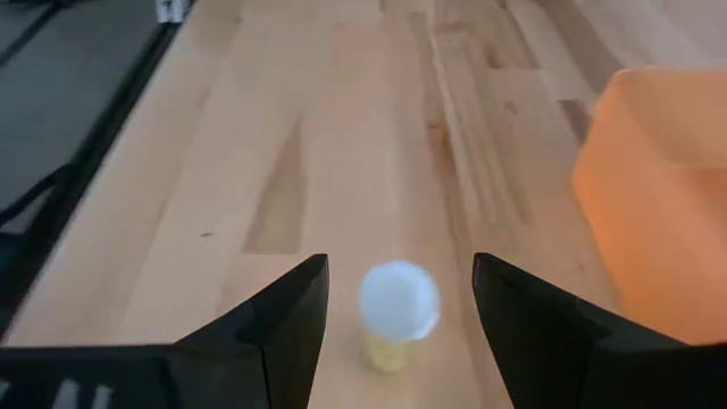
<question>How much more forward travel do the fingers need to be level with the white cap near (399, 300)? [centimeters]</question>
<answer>0.5cm from the fingertips.</answer>
